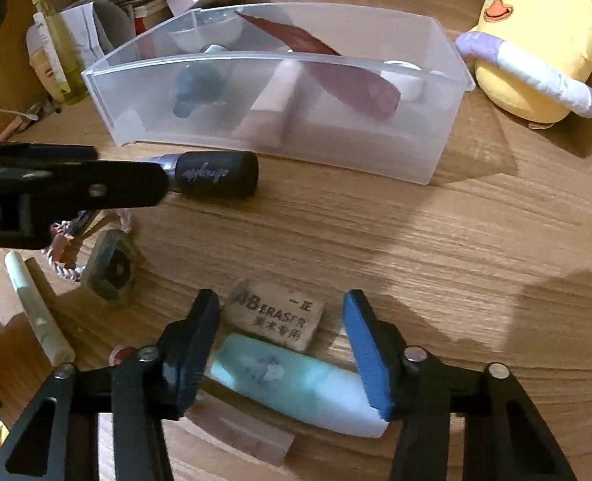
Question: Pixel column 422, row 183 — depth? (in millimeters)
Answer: 169 mm

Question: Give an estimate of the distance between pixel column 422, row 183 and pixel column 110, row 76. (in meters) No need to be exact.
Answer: 0.22 m

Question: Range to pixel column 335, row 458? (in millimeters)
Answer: 92 mm

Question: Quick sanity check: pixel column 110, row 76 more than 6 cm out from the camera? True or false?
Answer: true

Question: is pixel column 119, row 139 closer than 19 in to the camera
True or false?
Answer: true

